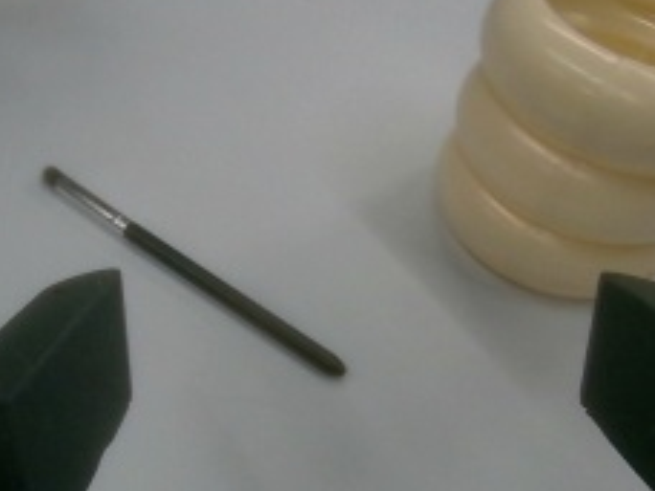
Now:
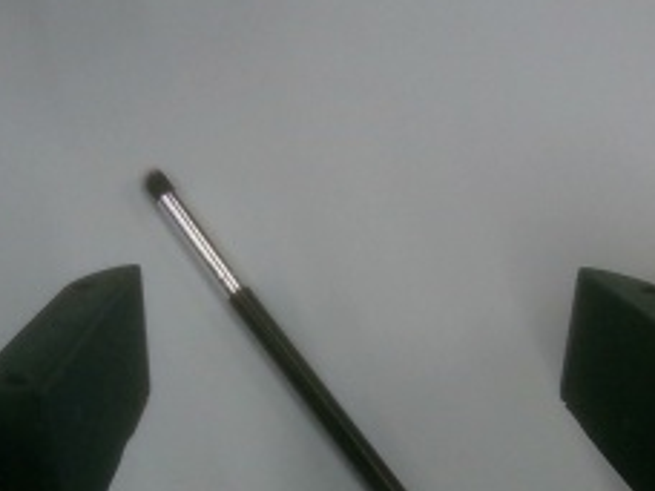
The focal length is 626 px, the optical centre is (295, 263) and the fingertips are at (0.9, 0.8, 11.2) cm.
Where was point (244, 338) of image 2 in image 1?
[142, 259]
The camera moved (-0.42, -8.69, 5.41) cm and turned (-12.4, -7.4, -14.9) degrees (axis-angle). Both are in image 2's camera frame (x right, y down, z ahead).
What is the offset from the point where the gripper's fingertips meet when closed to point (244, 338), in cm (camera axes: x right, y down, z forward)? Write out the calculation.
Match in image 1: (142, 259)
Lens distortion: small
Corrected for the turn = (142, 259) rotated by (12.4, 7.4, 14.9) degrees = (245, 95)
Shift in y = 95 - 338 = -243 px
Pixels from centre = 95 - 263 = -168 px
Depth = (focal length * move down - pixels from centre * move ahead) / shift = (626 * (-8.69) - (-168) * 5.41) / (-243) = (-5439.94 - (-908.88)) / (-243) = -4531.06 / (-243) = 18.6 cm
Right of the camera = (x - centre x) * depth / focal length = (244 - 295) * 18.6 / 626 = -1.5 cm
Down from the camera = (y - centre y) * depth / focal length = (338 - 263) * 18.6 / 626 = 2.2 cm
Offset = (right, down, depth) - fingertips = (-1.5, 2.2, 18.6) - (0.9, 0.8, 11.2) = (-2.4, 1.4, 7.4) cm
Between the fingers? no
